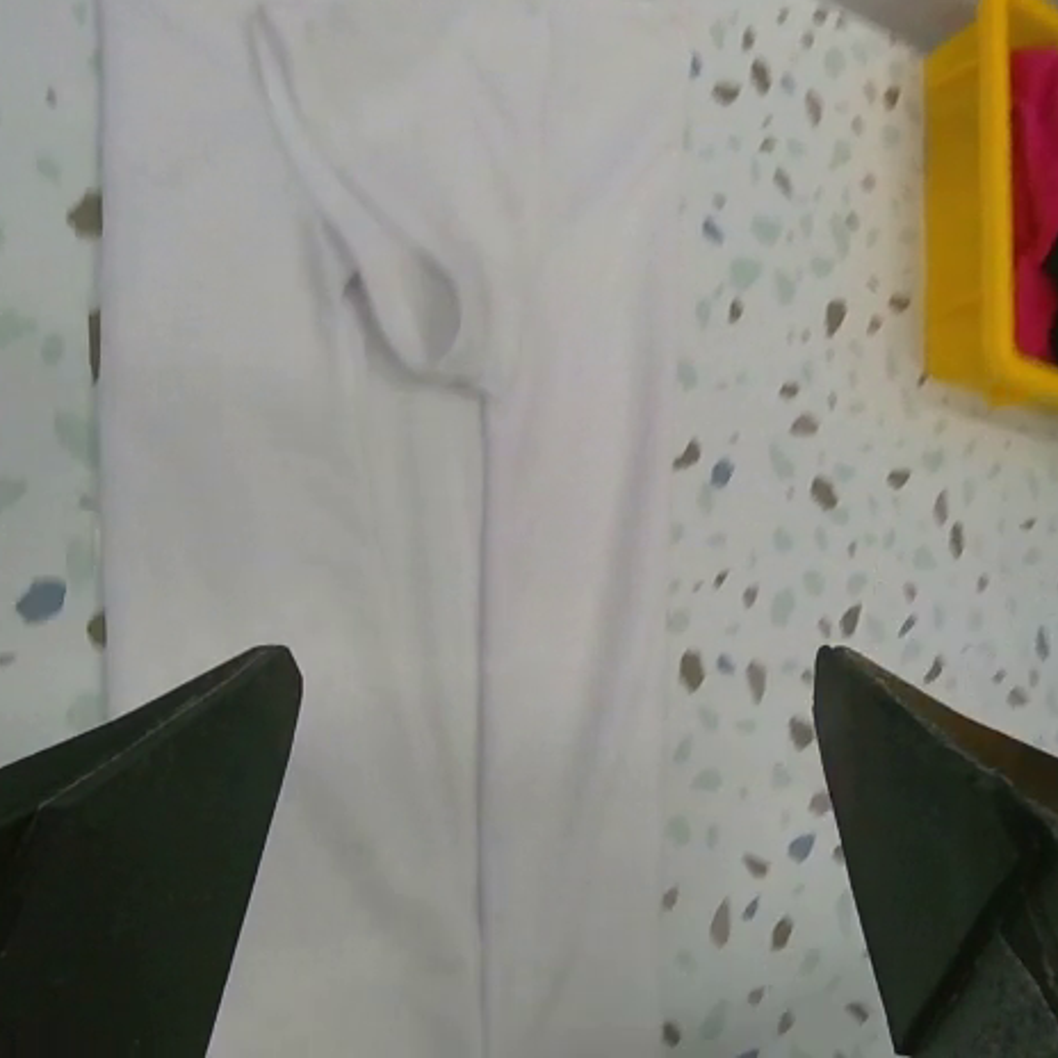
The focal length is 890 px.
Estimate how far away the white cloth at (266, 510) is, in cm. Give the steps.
Real size: about 13.8 cm
Endpoints: (103, 510), (479, 510)
Size in pixels = 479 - 103 = 376 px
Depth = focal length * real size / size in pixels = 890 * 13.8 / 376 = 32.7 cm
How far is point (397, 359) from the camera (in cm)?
36.2
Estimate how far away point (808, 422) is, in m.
0.481
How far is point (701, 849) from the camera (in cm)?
41.6
